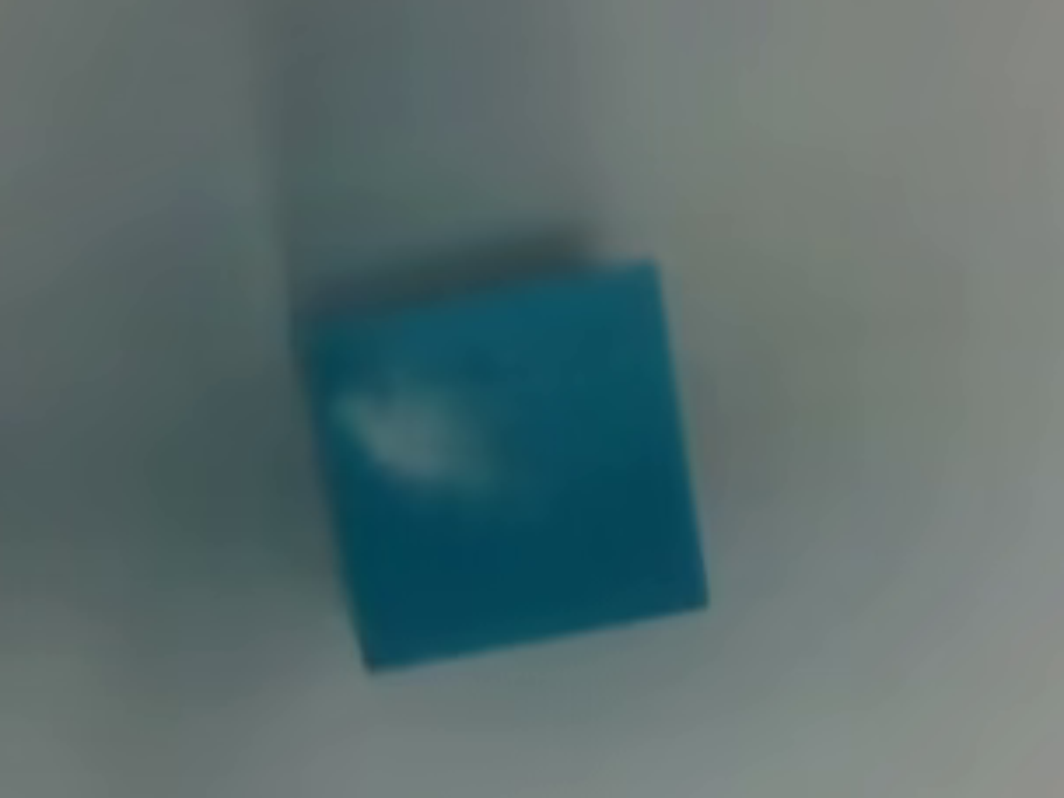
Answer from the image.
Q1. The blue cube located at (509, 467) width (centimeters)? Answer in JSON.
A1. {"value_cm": 4.1}

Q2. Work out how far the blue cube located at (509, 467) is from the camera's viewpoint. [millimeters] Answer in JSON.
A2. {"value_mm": 238}

